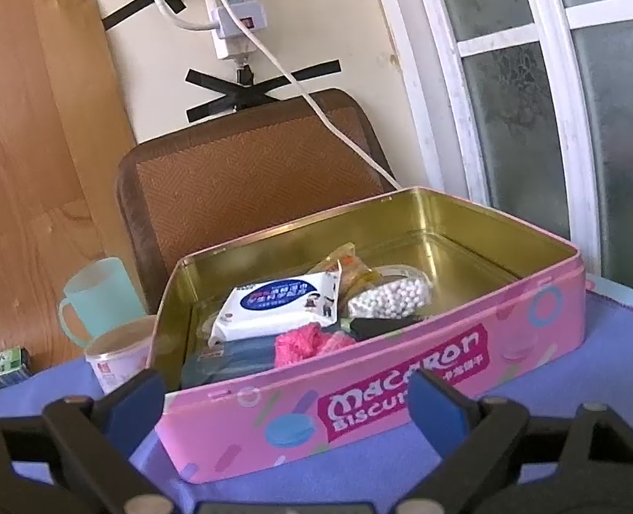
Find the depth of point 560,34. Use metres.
That's 0.379 m.
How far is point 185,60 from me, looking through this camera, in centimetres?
The depth is 55.2 cm.
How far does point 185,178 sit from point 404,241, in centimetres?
Around 28.1 cm, point to point.
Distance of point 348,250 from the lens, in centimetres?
Roughly 45.1 cm from the viewpoint.
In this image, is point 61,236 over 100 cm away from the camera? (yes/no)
No
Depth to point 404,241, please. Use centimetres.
I'd estimate 55.1 cm.
